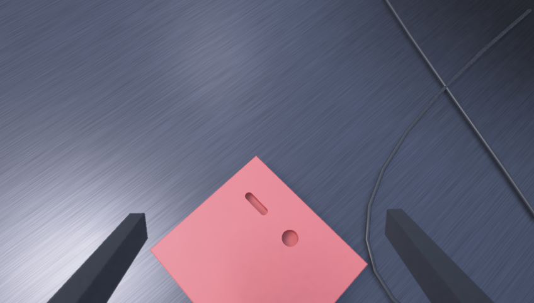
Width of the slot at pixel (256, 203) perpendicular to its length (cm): 0.5 centimetres
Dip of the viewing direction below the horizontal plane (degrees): 67°
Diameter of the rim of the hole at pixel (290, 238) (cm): 1.0 centimetres
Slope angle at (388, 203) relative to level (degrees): 0°
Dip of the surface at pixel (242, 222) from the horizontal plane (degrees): 0°
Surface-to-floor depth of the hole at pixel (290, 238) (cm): 0.6 centimetres
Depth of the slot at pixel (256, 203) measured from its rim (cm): 0.5 centimetres
